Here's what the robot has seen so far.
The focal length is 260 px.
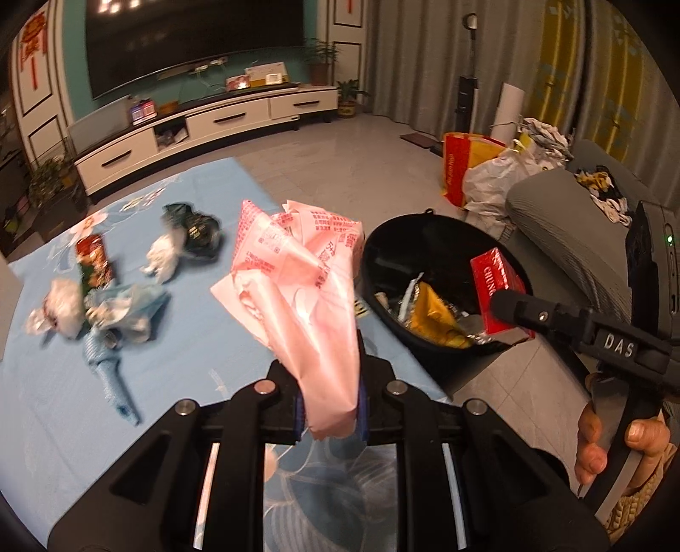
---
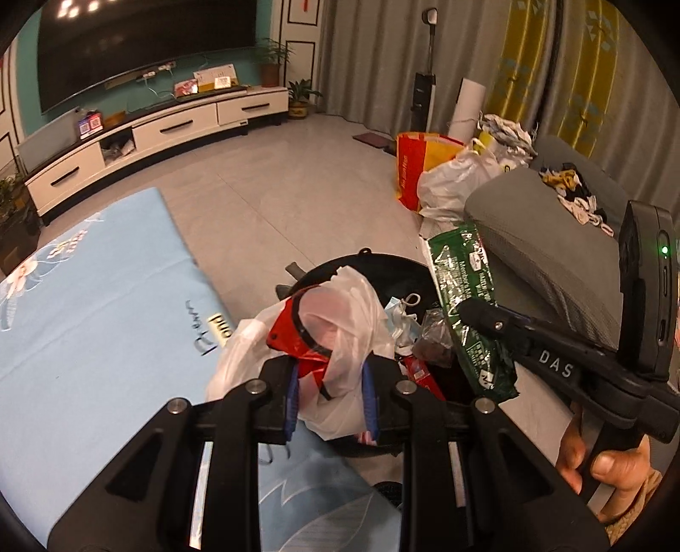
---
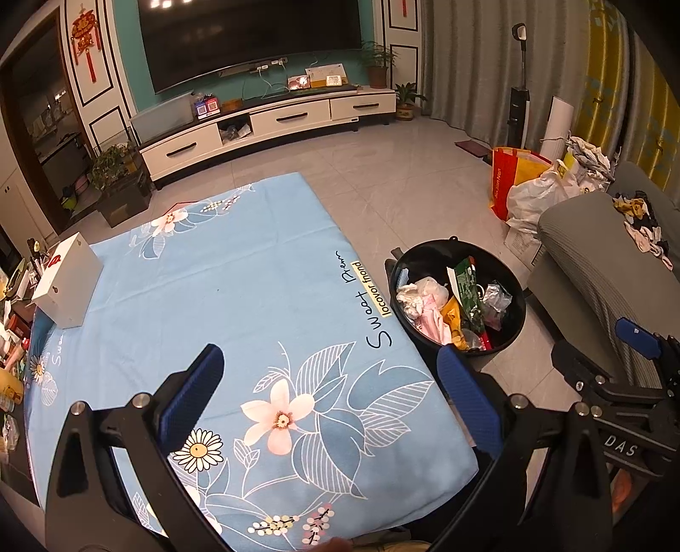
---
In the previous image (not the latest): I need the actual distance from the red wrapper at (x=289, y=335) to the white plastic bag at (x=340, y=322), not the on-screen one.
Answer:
20 mm
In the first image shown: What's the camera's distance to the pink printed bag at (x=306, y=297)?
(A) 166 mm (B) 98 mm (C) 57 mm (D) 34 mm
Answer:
B
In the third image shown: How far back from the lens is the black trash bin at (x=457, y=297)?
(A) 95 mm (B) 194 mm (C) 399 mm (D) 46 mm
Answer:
C
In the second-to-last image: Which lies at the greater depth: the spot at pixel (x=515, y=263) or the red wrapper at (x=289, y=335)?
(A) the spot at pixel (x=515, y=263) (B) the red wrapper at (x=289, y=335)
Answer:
A
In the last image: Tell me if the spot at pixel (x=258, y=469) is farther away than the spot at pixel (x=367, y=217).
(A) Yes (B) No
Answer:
B
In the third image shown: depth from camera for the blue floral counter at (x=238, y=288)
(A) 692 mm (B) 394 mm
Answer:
B
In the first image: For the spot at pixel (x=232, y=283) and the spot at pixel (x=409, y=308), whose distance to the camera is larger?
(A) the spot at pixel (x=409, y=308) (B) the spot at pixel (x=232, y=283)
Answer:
A
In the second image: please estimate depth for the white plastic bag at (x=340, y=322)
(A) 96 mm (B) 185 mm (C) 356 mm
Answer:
A
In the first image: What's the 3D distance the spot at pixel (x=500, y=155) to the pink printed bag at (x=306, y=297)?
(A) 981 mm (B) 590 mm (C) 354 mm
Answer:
A
